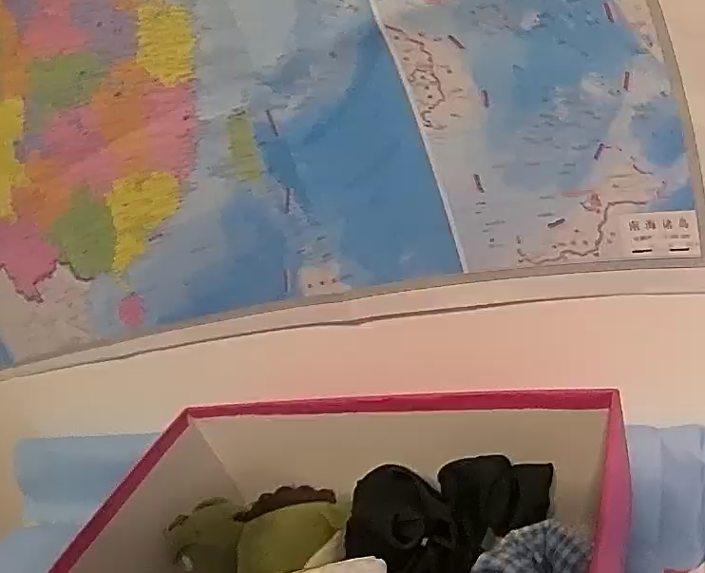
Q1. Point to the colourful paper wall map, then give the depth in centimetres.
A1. <259, 84>, 32 cm

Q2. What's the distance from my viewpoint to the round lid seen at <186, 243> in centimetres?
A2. There isn't a round lid in this view.

